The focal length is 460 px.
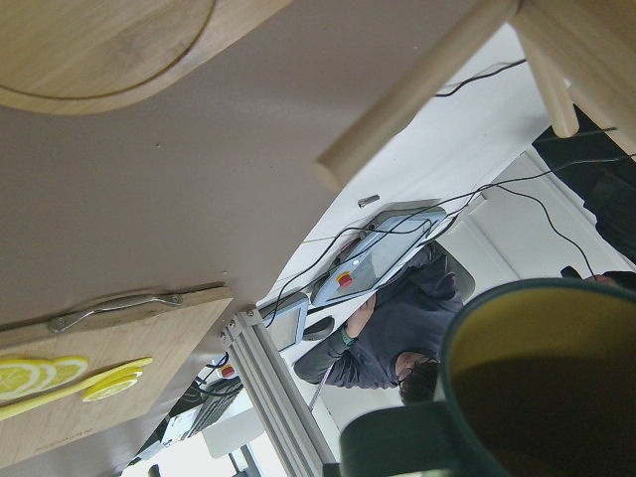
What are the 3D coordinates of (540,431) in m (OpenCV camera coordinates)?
(0.081, 0.070, 0.168)

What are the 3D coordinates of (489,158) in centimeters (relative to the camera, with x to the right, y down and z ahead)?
(34.8, -16.9, 94.2)

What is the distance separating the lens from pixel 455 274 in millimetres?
1600

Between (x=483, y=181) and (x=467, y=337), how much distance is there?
973 mm

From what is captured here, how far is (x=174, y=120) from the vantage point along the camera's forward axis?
0.276 m

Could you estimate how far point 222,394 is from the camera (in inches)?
49.25

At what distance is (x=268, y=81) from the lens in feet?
0.955

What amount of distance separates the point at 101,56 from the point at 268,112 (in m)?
0.122

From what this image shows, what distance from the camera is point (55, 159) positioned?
25.4cm

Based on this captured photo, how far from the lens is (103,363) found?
1.534 feet

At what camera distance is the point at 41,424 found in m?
0.514

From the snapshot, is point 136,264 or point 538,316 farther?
point 136,264

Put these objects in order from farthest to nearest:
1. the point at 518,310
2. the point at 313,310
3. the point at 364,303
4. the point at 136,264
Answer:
the point at 364,303, the point at 313,310, the point at 136,264, the point at 518,310

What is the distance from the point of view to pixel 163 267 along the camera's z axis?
410 mm

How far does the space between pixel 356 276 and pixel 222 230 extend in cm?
63.3

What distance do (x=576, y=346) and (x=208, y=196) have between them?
0.905 ft

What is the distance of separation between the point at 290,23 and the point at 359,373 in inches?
59.60

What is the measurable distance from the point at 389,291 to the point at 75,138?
4.581 ft

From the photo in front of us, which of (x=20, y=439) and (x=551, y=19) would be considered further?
(x=20, y=439)

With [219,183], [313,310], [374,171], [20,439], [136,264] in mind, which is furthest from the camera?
[313,310]

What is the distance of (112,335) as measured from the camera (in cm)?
42.6

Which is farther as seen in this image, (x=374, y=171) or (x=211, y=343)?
(x=374, y=171)

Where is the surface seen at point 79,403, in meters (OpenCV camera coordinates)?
(-0.272, 0.186, 0.526)
